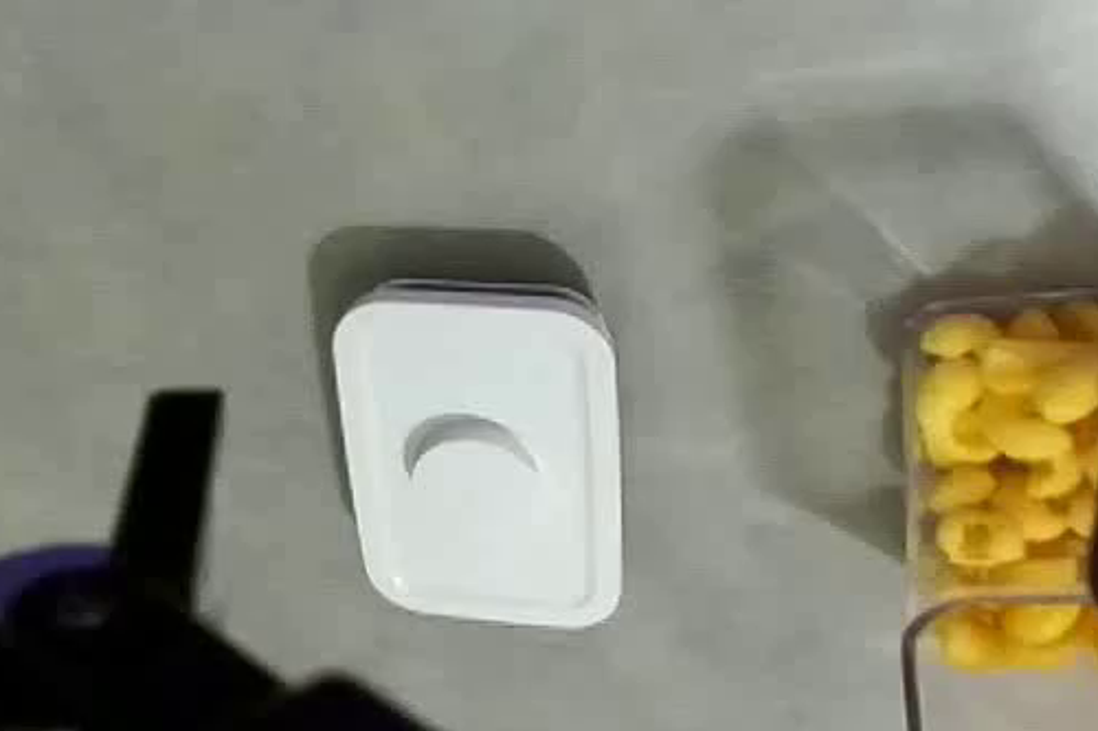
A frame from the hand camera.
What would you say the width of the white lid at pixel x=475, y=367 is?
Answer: Approximately 0.108 m.
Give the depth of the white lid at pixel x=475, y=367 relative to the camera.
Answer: Approximately 0.601 m.
